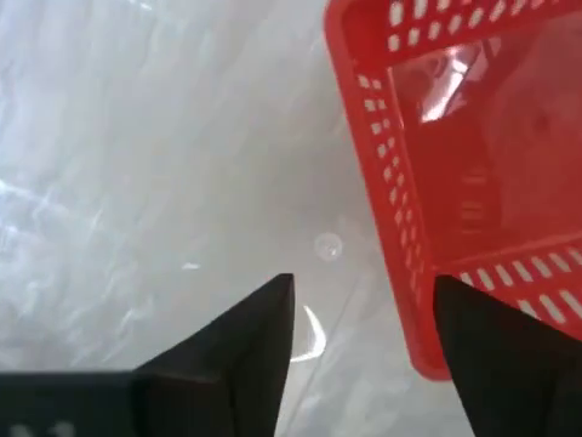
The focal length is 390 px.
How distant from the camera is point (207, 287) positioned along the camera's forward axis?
0.185 meters

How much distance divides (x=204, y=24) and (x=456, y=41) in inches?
3.74

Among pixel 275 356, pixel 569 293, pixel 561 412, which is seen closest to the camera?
pixel 561 412

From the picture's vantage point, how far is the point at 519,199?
0.475 feet

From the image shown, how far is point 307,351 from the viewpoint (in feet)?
0.604

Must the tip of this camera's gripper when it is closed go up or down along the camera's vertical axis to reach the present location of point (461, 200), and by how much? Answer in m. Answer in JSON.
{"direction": "up", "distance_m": 0.027}

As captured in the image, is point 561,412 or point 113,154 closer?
point 561,412

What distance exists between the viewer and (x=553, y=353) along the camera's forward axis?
59mm

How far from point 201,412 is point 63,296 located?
0.593 feet

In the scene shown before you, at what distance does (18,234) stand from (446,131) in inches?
7.76

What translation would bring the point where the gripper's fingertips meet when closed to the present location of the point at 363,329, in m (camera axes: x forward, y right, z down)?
(0.068, 0.012, 0.030)

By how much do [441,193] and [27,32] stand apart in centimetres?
17.9

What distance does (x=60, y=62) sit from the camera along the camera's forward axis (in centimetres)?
17.0

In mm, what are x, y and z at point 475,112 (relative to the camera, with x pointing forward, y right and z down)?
(140, 69, -40)

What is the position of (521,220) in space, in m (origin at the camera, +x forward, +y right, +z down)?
(0.146, 0.091, 0.001)

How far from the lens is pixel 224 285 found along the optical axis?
18.3cm

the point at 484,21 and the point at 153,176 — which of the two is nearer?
the point at 484,21

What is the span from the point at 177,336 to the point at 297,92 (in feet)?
0.417

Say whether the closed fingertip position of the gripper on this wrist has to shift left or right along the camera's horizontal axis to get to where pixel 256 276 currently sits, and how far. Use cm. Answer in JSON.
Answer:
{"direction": "left", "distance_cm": 3.6}

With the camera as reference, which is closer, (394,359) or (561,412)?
(561,412)

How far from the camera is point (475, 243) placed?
153mm

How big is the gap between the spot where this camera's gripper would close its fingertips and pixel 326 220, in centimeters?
6.2

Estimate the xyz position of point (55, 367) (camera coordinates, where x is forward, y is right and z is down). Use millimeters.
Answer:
(213, -121, 77)

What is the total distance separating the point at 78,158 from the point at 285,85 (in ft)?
0.318

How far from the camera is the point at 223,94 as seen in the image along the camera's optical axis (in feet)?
0.528

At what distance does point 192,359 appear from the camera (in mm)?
63

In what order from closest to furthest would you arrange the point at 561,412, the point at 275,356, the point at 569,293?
the point at 561,412 → the point at 275,356 → the point at 569,293
